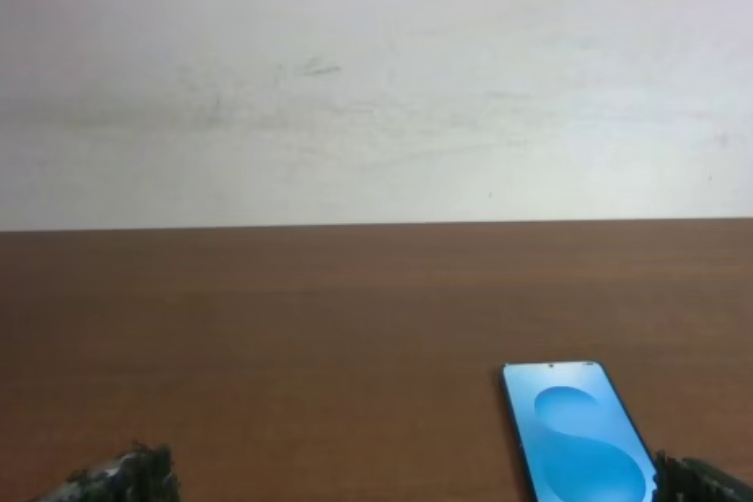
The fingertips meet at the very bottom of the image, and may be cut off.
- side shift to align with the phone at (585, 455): right: 9.5 centimetres
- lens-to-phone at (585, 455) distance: 31.2 centimetres
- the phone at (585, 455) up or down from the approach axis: down
